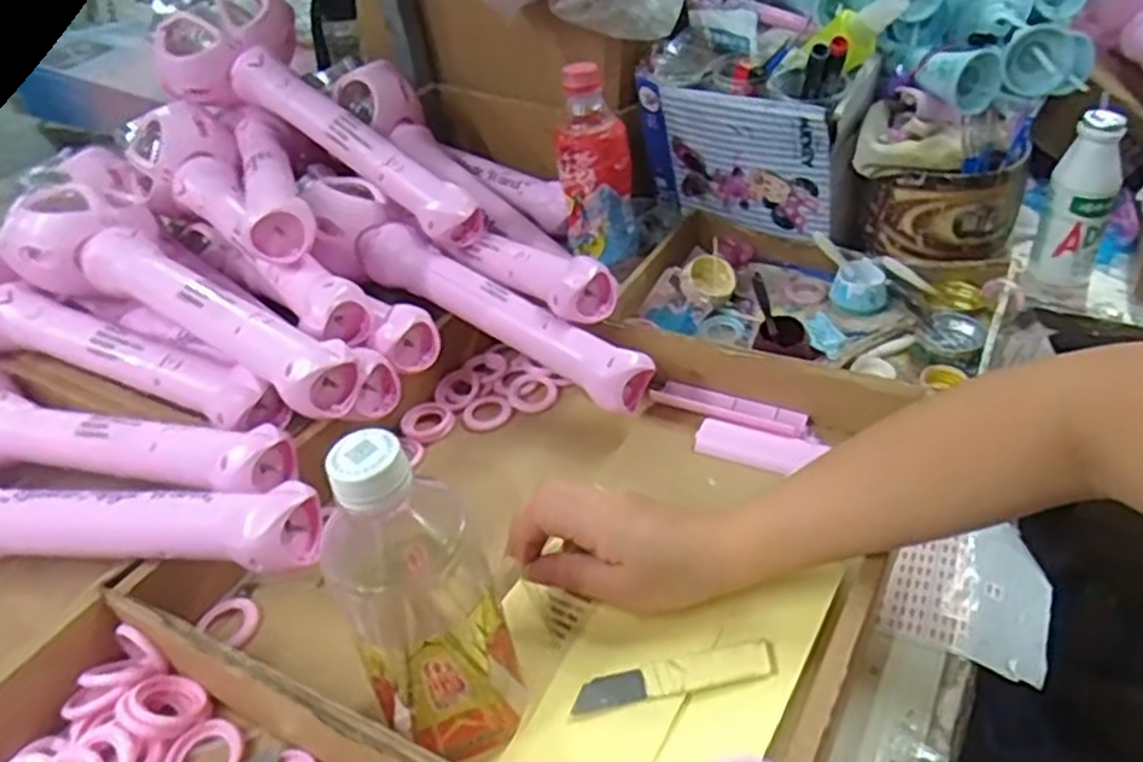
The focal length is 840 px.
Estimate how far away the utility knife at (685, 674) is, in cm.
43.8
